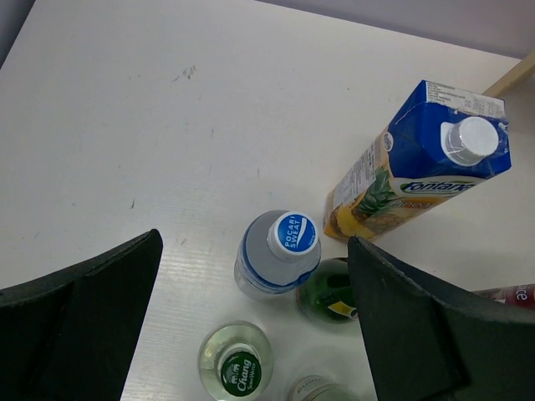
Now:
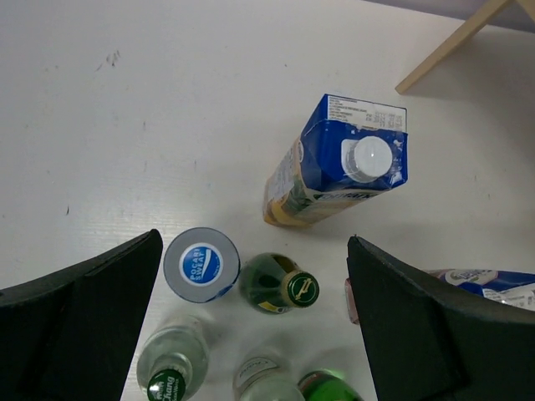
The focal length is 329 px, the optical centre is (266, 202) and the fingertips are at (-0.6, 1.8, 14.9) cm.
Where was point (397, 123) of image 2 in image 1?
[497, 111]
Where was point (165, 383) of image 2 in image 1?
[240, 367]
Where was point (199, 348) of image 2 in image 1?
[265, 343]
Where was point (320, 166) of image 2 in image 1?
[420, 145]
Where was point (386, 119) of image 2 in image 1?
[485, 106]
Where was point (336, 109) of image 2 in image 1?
[434, 93]
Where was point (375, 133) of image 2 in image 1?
[476, 117]
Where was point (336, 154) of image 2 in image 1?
[436, 135]
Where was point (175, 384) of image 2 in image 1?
[251, 369]
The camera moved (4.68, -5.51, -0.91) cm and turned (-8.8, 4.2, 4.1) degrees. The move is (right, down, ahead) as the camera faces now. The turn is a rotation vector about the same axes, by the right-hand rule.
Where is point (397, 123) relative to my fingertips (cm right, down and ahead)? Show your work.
Same point in image 1: (497, 111)
Lens distortion: small
Without the rotation = (497, 111) rotated by (8.8, -4.2, -4.1) degrees = (466, 44)
Disparity in y = 44 - 123 = -79 px
Pixels from centre = 44 - 202 = -158 px
Depth = (focal length · move down - pixels from centre · move ahead) / disparity = (329 · (-5.51) - (-158) · (-0.91)) / (-79) = (-1812.79 - 143.78) / (-79) = -1956.57 / (-79) = 24.8 cm
Right of the camera = (x - centre x) · depth / focal length = (397 - 266) · 24.8 / 329 = 9.9 cm
Down from the camera = (y - centre y) · depth / focal length = (123 - 202) · 24.8 / 329 = -6.0 cm
From the fingertips = (right, down, depth) - fingertips = (9.9, -6.0, 24.8) - (-0.6, 1.8, 14.9) = (10.5, -7.8, 9.9) cm
Would the fingertips close on that exact spot? no
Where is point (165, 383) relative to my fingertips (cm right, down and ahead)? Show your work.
Same point in image 1: (240, 367)
Lens distortion: small
Without the rotation = (240, 367) rotated by (8.8, -4.2, -4.1) degrees = (227, 311)
Disparity in y = 311 - 383 = -72 px
Pixels from centre = 311 - 202 = 109 px
Depth = (focal length · move down - pixels from centre · move ahead) / disparity = (329 · (-5.51) - 109 · (-0.91)) / (-72) = (-1812.79 - (-99.19)) / (-72) = -1713.6 / (-72) = 23.8 cm
Right of the camera ≈ -7.4 cm
Down from the camera ≈ 13.3 cm
From the fingertips = (right, down, depth) - fingertips = (-7.4, 13.3, 23.8) - (-0.6, 1.8, 14.9) = (-6.8, 11.5, 8.9) cm
Would the fingertips close on that exact spot? no
